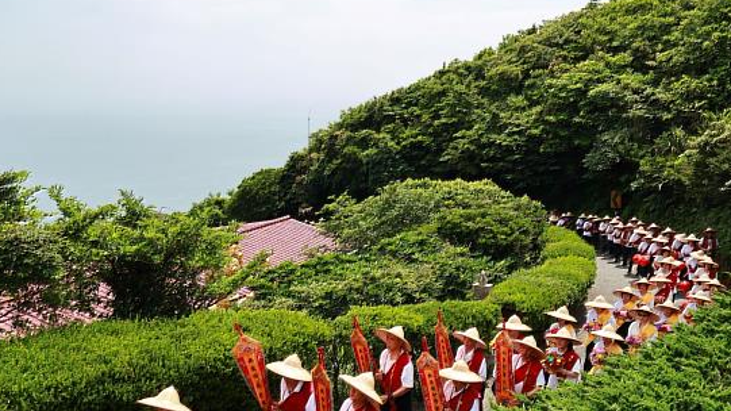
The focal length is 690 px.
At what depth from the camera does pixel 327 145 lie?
133 feet

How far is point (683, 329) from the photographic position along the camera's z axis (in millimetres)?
7269

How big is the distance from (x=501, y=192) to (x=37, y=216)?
1626 centimetres

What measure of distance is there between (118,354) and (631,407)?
16.0ft

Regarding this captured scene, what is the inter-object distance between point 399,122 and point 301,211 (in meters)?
7.75

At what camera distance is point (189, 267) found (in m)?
9.50

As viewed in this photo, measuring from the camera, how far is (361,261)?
1476 cm

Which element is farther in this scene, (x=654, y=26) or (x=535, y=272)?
(x=654, y=26)

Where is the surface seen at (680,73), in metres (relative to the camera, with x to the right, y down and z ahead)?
(12.36, -5.15, 27.18)

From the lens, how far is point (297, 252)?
2160cm

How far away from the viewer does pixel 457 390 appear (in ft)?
21.7

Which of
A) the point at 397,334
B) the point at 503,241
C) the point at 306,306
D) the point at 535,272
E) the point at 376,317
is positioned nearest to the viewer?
the point at 397,334

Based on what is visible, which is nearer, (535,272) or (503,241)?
(535,272)

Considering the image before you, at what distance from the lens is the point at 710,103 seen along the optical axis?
25396 millimetres

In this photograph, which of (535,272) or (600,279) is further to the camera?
(600,279)

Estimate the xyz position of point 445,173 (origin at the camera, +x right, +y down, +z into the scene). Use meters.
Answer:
(4.07, -1.60, 35.15)

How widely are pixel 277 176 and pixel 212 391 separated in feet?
121

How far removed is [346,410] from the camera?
5.89 meters

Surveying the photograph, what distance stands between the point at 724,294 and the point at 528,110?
25390mm

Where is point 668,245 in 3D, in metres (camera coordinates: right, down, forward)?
(8.19, 1.08, 18.51)

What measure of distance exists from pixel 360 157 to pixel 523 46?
35.3 feet

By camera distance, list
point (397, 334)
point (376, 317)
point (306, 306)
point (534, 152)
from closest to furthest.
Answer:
1. point (397, 334)
2. point (376, 317)
3. point (306, 306)
4. point (534, 152)

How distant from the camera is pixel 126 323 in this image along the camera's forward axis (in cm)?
793
